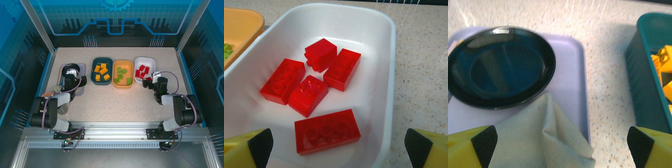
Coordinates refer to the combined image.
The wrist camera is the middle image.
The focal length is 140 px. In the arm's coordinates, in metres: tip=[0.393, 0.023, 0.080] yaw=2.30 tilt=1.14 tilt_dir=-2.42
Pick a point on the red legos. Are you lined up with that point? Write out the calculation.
Red legos: at (326, 131)
Spot straight below the gripper: (337, 157)
Offset right in the image ≈ -0.012 m
Offset up in the image ≈ 0.019 m
Image right, in the arm's axes = (cos(yaw), sin(yaw)) = (cos(2.30), sin(2.30)) = (-0.666, 0.746)
Image up, in the arm's axes = (-sin(yaw), cos(yaw)) = (-0.746, -0.666)
Move = offset right · image right + offset up · image up = -0.012 · (-0.666, 0.746) + 0.019 · (-0.746, -0.666) = (-0.006, -0.022) m
Goal = tip + move = (0.393, 0.023) + (-0.006, -0.022) = (0.387, 0.001) m
Distance to move = √((-0.006)² + (-0.022)²) = 0.023 m
Lined up (within 0.02 m)? 0.023 ≥ 0.02, so no
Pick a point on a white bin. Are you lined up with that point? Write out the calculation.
White bin: at (339, 24)
Spot straight below the gripper: (337, 157)
Offset right in the image ≈ 0.004 m
Offset up in the image ≈ 0.191 m
Image right, in the arm's axes = (cos(yaw), sin(yaw)) = (cos(2.30), sin(2.30)) = (-0.666, 0.746)
Image up, in the arm's axes = (-sin(yaw), cos(yaw)) = (-0.746, -0.666)
Move = offset right · image right + offset up · image up = 0.004 · (-0.666, 0.746) + 0.191 · (-0.746, -0.666) = (-0.145, -0.124) m
Goal = tip + move = (0.393, 0.023) + (-0.145, -0.124) = (0.248, -0.101) m
Distance to move = √((-0.145)² + (-0.124)²) = 0.191 m
Lined up (within 0.02 m)? 0.191 ≥ 0.02, so no
